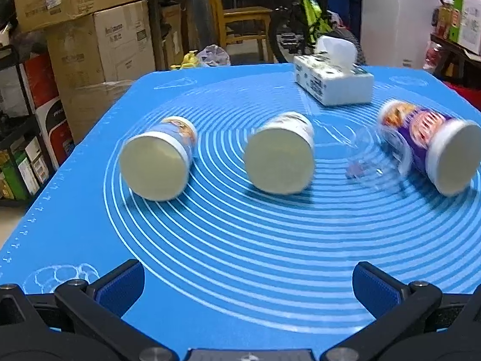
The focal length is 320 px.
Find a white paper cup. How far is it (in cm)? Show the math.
Position in the image: (279, 152)
Endpoints: (243, 155), (313, 152)
Apparent size = √((313 − 243)² + (155 − 152)²) = 70 px
Real size ≈ 6.5 cm
Distance = focal length × real size ÷ apparent size = 320 × 6.5 ÷ 70 = 29.7 cm
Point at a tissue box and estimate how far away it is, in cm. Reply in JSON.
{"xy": [326, 82], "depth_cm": 45.1}
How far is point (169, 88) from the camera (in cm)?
58.3
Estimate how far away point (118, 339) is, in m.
0.063
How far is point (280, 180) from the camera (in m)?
0.300
